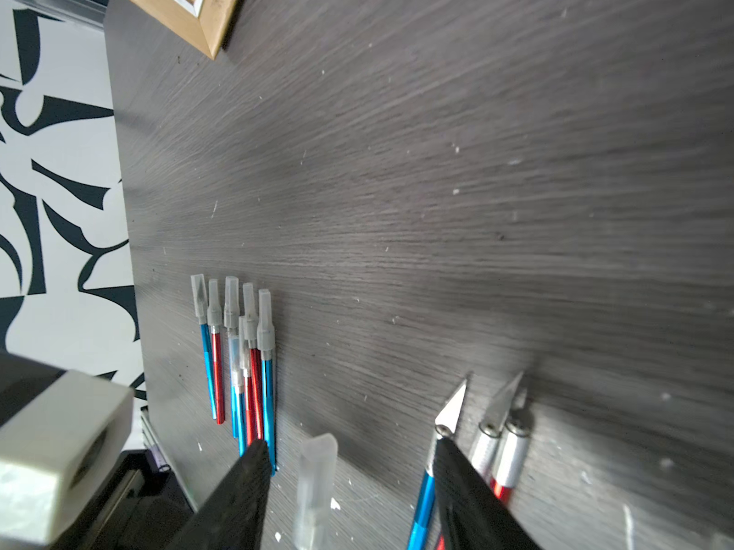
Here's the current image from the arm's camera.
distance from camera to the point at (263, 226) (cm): 22.5
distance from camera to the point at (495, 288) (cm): 11.3
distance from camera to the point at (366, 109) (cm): 14.4
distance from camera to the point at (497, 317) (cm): 11.4
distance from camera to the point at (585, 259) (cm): 9.3
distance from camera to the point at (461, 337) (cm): 12.5
